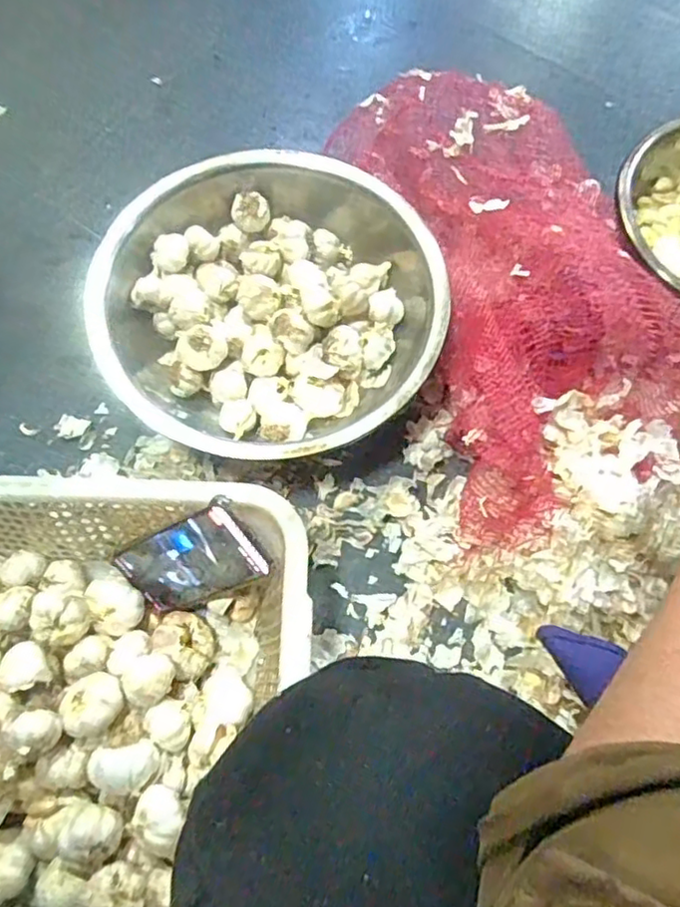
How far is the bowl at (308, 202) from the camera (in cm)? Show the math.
Endpoints: (82, 303), (451, 303)
True span ≈ 38.2 cm
Span in the image = 451 − 82 = 369 px
Focal length ≈ 650 px
Distance from the camera = focal length × true span / span in the image = 650 × 38.2 / 369 = 67.3 cm
